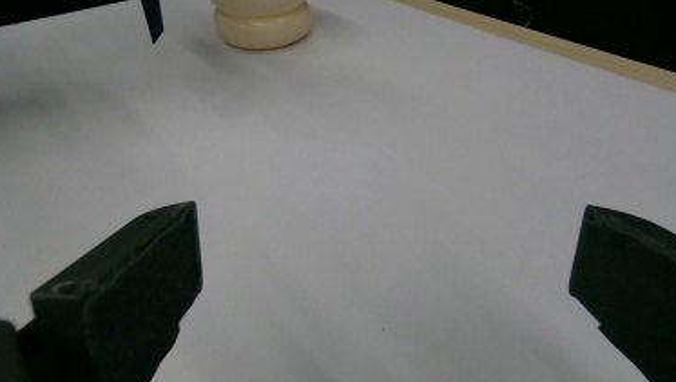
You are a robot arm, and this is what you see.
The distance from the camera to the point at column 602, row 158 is 10 in.
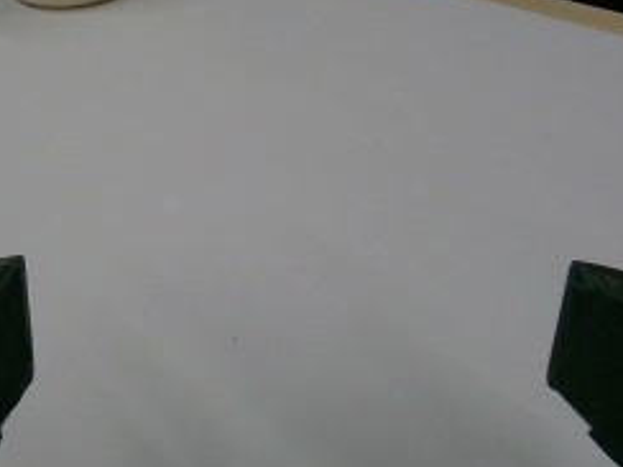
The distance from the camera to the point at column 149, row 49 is 14 in.
